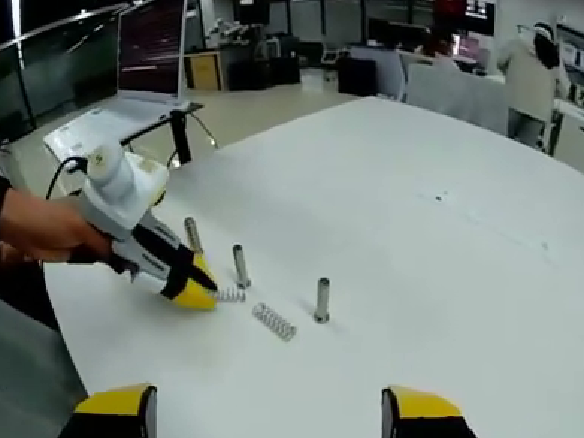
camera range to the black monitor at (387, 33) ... 386.8 cm.
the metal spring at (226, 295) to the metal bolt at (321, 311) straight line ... 11.7 cm.
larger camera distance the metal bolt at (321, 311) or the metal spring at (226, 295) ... The metal spring.
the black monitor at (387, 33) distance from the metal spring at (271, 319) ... 542.8 cm.
